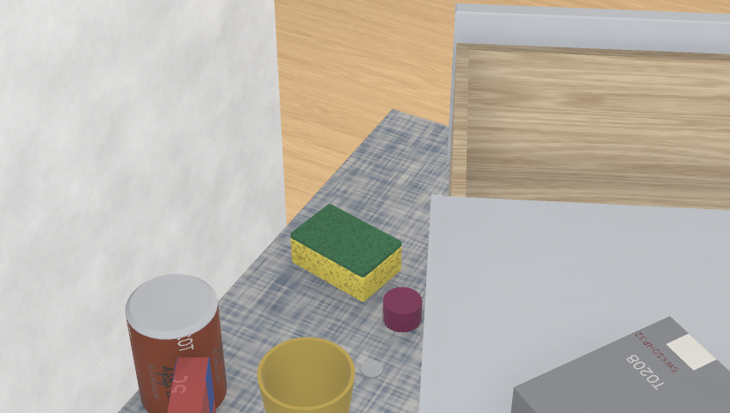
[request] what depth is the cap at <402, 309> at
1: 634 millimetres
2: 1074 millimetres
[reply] 2
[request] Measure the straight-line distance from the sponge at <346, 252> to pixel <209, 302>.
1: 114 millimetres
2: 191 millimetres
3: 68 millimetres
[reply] 2
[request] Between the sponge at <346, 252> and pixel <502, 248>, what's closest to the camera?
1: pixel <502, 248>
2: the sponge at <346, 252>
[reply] 1
